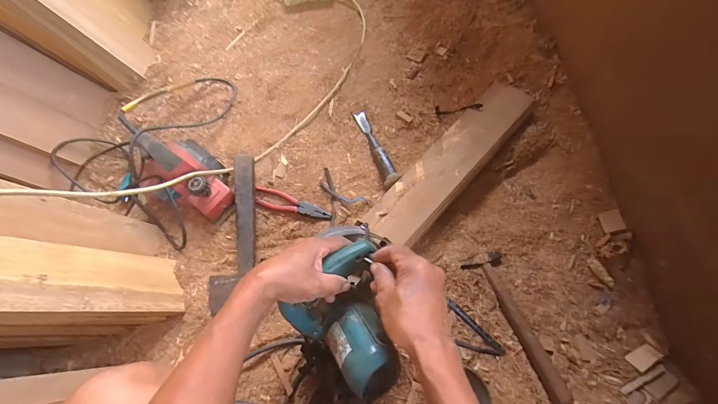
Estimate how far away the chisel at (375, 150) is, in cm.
81.0
